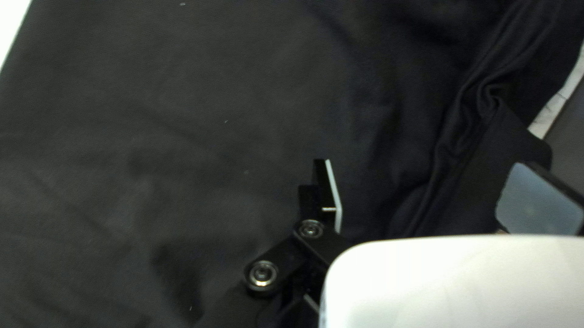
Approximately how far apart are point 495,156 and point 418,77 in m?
0.079

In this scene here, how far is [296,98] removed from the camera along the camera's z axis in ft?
0.745

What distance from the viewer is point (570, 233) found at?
0.112 meters

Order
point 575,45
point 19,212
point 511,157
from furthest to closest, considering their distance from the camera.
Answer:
point 575,45
point 511,157
point 19,212

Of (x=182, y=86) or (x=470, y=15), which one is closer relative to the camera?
(x=182, y=86)

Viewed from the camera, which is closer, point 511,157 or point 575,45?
point 511,157

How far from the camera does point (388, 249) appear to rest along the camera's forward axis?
7.8 cm

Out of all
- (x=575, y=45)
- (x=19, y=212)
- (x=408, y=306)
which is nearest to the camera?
(x=408, y=306)

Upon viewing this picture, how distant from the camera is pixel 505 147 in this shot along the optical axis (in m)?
0.228

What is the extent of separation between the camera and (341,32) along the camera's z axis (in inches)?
8.72

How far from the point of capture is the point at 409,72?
0.240 meters

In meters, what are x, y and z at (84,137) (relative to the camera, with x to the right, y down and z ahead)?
(-0.126, -0.018, 0.203)

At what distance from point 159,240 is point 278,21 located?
0.167m

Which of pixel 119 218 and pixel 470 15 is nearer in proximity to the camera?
pixel 119 218

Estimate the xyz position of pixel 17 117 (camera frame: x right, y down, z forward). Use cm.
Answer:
(-15.5, -2.8, 18.7)

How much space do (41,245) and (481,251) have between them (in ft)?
0.826

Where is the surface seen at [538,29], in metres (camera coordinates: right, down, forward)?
(0.194, -0.104, 0.244)

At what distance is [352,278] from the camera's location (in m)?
0.071

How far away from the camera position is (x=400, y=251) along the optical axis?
0.251 ft

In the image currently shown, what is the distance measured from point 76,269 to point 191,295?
81 mm

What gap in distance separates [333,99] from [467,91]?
0.353 ft

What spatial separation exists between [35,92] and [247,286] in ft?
0.572

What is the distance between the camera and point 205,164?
8.80 inches
